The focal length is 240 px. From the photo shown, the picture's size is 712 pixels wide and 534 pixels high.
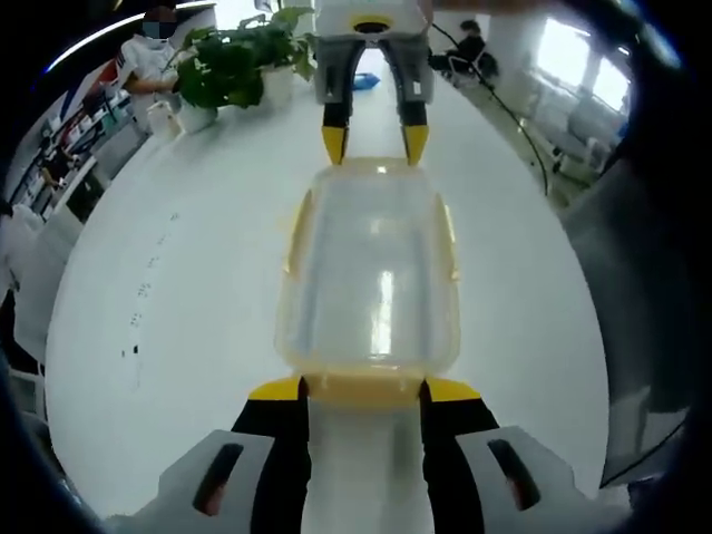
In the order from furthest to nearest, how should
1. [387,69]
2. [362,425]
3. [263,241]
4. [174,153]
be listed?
[387,69]
[174,153]
[263,241]
[362,425]

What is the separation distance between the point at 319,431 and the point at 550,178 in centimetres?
244.1

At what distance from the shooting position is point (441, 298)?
195 millimetres

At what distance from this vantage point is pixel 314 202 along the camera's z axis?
10.28 inches

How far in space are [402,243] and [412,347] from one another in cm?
9.8

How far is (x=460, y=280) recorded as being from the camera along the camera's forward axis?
218 millimetres

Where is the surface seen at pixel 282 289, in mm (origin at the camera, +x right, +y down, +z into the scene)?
(-70, 21, 218)

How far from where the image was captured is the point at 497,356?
177 millimetres

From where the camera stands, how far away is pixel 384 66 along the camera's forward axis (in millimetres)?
723

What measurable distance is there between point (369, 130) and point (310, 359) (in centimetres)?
37.7

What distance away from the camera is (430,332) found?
180 millimetres

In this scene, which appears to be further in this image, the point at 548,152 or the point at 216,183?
the point at 548,152

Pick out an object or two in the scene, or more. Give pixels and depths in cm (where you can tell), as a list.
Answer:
- clear container (372,279)
- white table (188,312): 20.7 cm
- yellow end latch (361,388): 10.9 cm

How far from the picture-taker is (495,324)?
0.631 ft

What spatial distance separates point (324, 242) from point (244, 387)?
0.517 feet

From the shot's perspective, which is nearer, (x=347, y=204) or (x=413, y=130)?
(x=413, y=130)

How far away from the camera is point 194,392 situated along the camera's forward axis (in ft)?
0.540

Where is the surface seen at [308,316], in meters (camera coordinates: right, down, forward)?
(-0.041, 0.042, 0.198)
